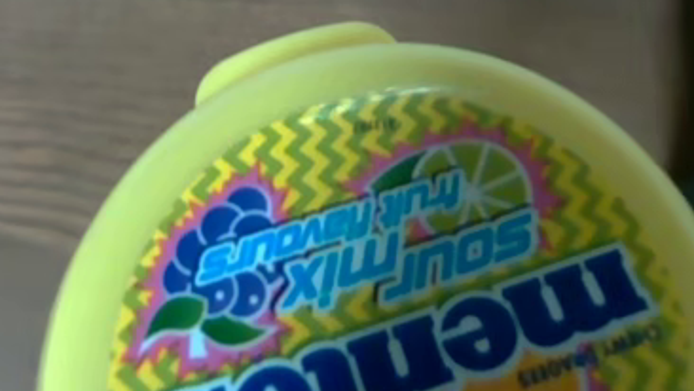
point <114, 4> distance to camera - 344 millimetres.
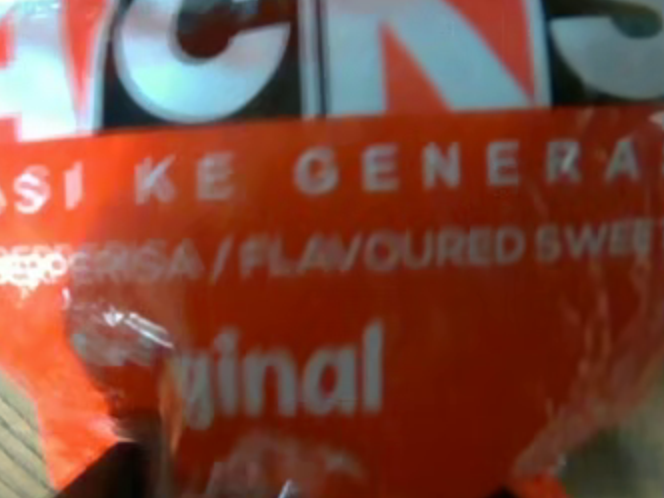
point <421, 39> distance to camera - 64 millimetres.
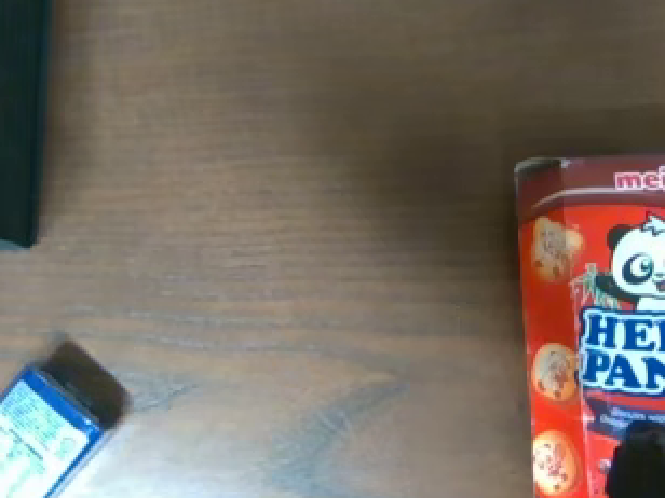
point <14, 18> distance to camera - 267 millimetres.
